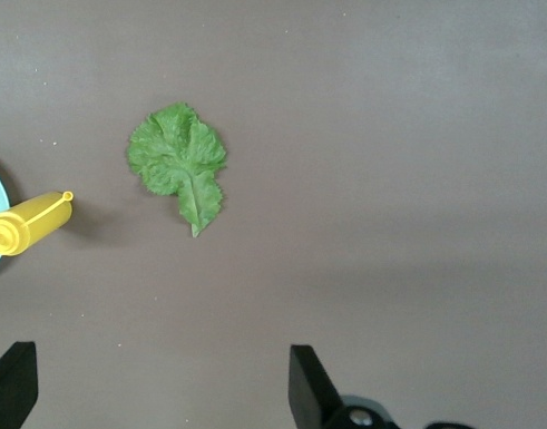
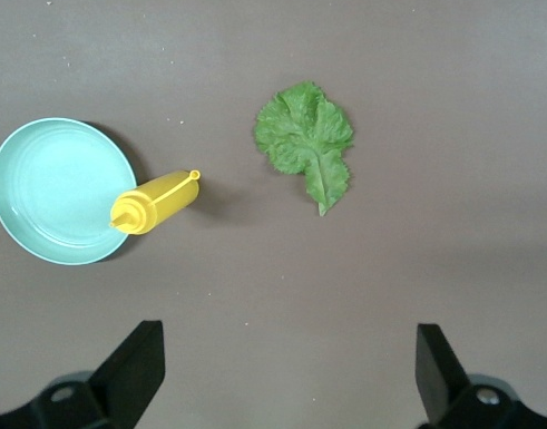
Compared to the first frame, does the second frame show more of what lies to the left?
yes
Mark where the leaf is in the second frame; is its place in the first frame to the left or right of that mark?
left
